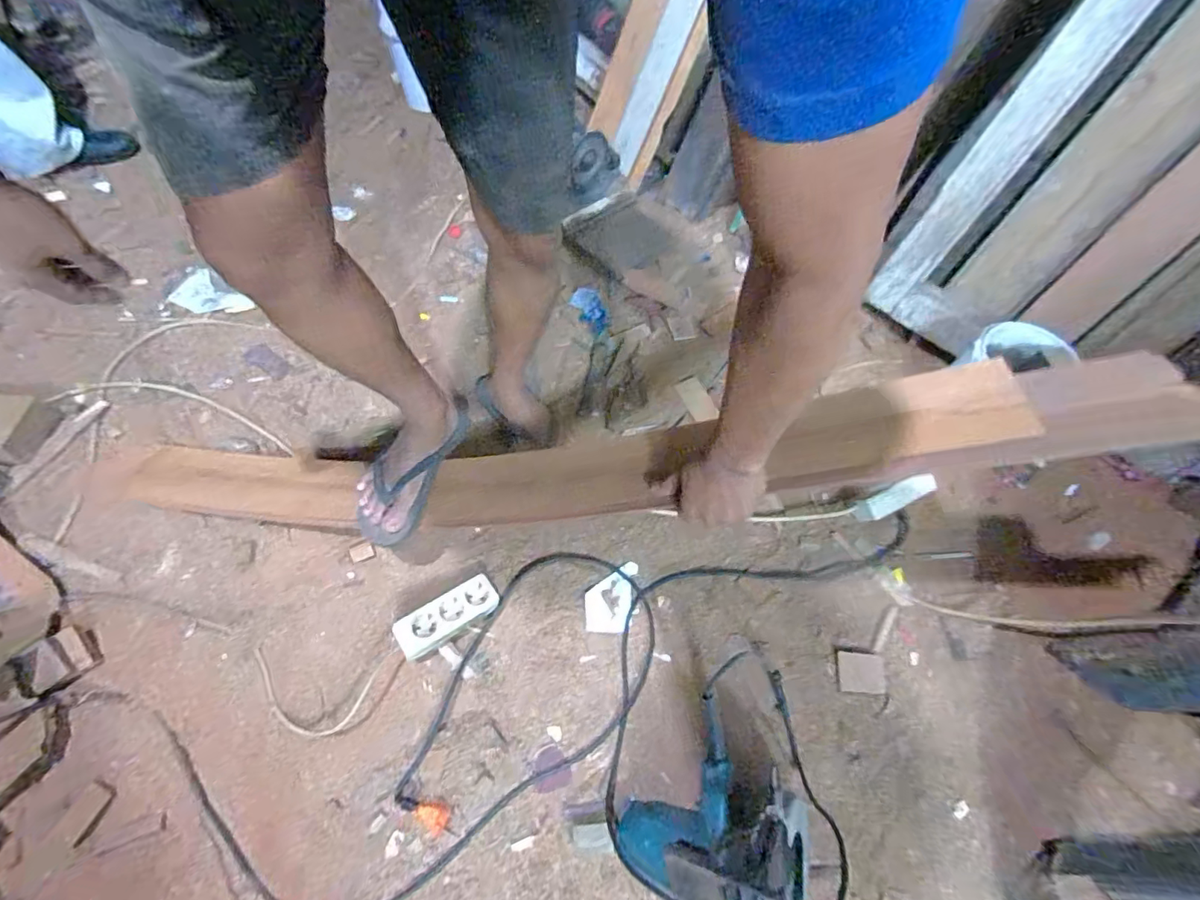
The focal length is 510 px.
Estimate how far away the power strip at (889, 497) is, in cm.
86.8
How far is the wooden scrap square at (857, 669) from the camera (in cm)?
79.8
